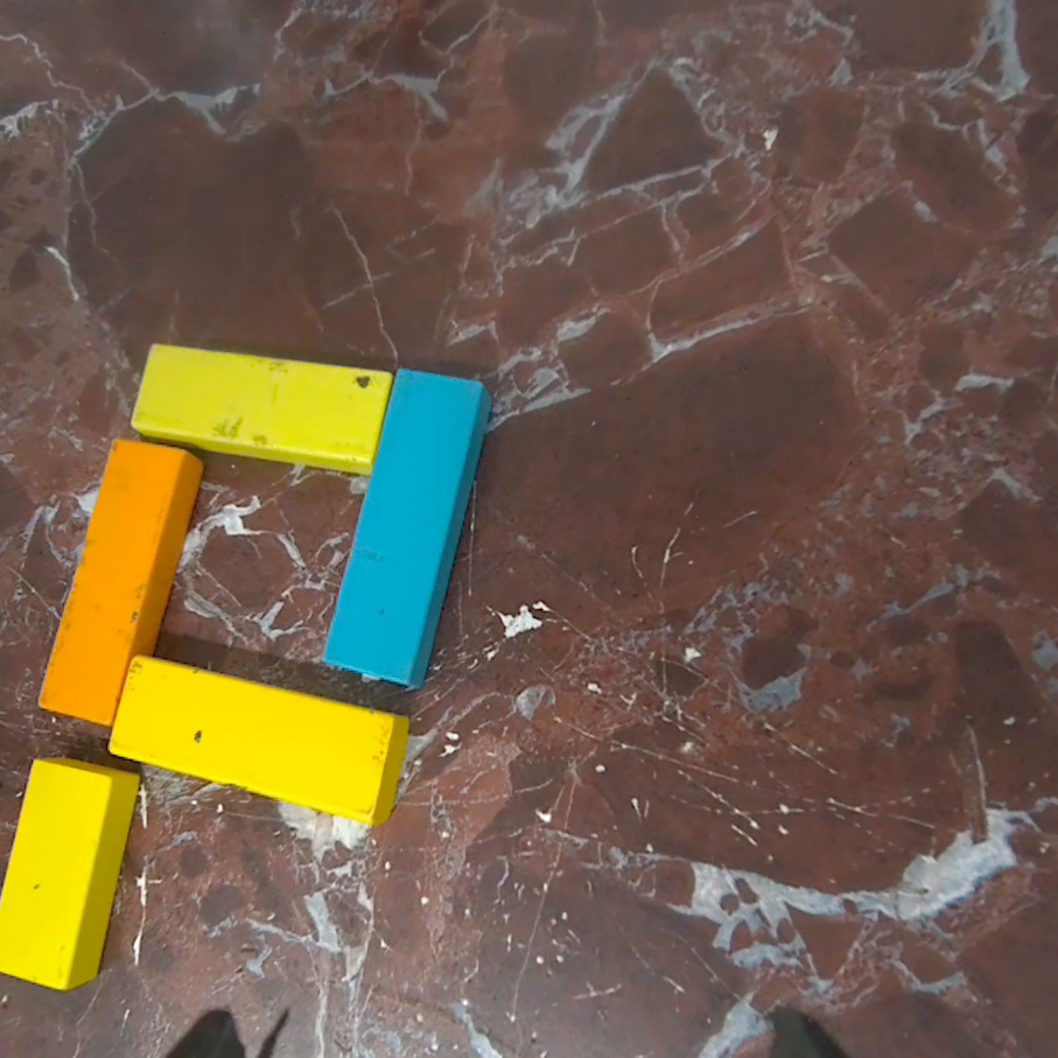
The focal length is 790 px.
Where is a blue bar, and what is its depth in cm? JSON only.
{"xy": [434, 419], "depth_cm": 24.6}
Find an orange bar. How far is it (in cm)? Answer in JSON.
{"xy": [123, 579], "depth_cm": 25.9}
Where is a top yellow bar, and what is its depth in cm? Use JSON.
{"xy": [271, 408], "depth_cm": 25.8}
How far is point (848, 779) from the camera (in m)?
0.218
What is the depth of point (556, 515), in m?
0.248
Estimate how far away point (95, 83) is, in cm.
31.7
